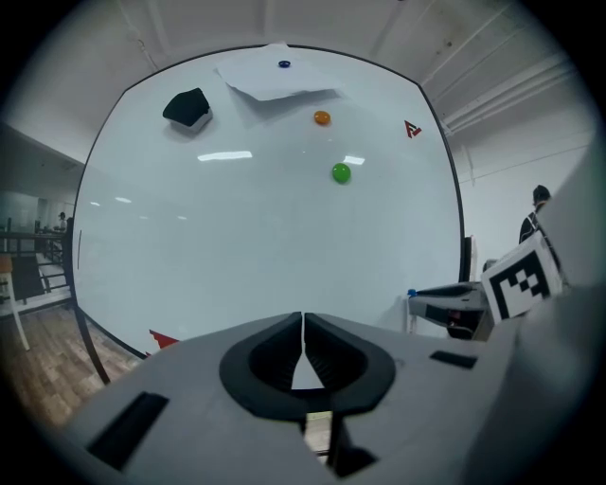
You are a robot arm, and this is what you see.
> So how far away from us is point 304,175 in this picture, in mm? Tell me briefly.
Relative to the camera, point 304,175 sits at a depth of 210 mm.
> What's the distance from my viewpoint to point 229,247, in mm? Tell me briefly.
In camera coordinates, point 229,247 has a depth of 197 mm.
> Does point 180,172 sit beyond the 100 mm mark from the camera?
Yes.
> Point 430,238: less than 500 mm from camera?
Yes.
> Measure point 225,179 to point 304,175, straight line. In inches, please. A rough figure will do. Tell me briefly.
Taking depth into account, point 225,179 and point 304,175 are 5 in apart.
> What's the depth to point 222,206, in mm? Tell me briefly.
The distance from the camera to point 222,206 is 197 mm.
